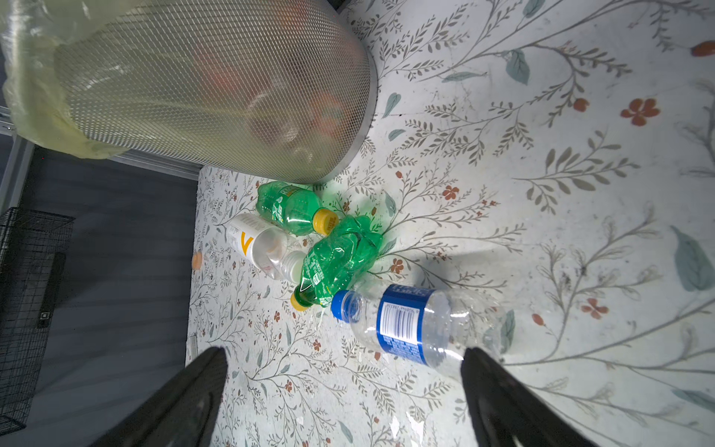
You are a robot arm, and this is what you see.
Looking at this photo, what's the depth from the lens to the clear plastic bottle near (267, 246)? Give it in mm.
about 361 millimetres
